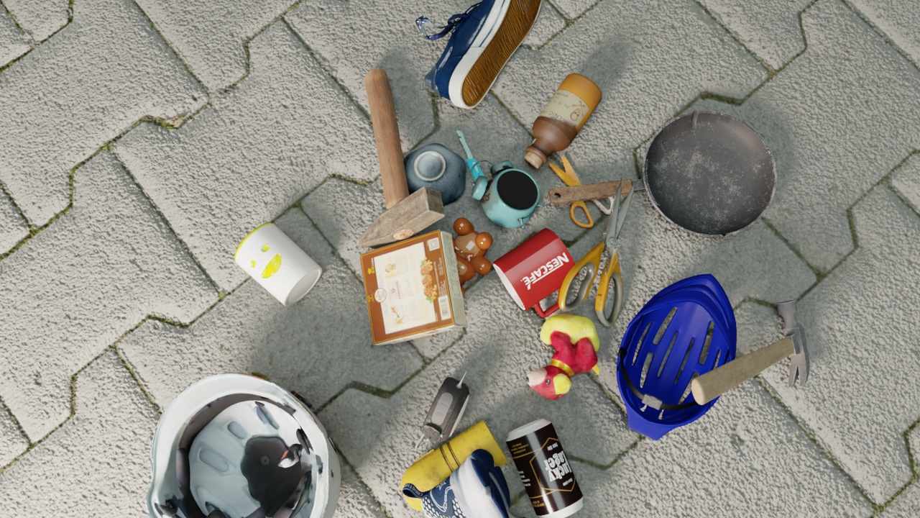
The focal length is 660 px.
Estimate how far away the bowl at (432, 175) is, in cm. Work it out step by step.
Edge pixels: (404, 168), (466, 168)
Physical size across the line of sight ≈ 9.8 cm
Size in the image = 466 - 404 = 62 px
Depth = focal length × physical size / size in the image = 660 × 9.8 / 62 = 104.3 cm
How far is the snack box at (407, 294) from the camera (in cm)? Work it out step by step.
Edge pixels: (402, 240), (421, 337)
Physical size across the line of sight ≈ 14.7 cm
Size in the image = √((421 - 402)² + (337 - 240)²) = 99 px
Depth = focal length × physical size / size in the image = 660 × 14.7 / 99 = 98.0 cm
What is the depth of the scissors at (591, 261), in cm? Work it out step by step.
Edge pixels: (630, 180), (601, 324)
Physical size across the line of sight ≈ 21.8 cm
Size in the image = √((630 - 601)² + (324 - 180)²) = 147 px
Depth = focal length × physical size / size in the image = 660 × 21.8 / 147 = 97.9 cm
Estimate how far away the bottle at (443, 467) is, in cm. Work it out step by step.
Edge pixels: (403, 496), (497, 441)
Physical size across the line of sight ≈ 15.5 cm
Size in the image = √((497 - 403)² + (496 - 441)²) = 109 px
Depth = focal length × physical size / size in the image = 660 × 15.5 / 109 = 93.9 cm
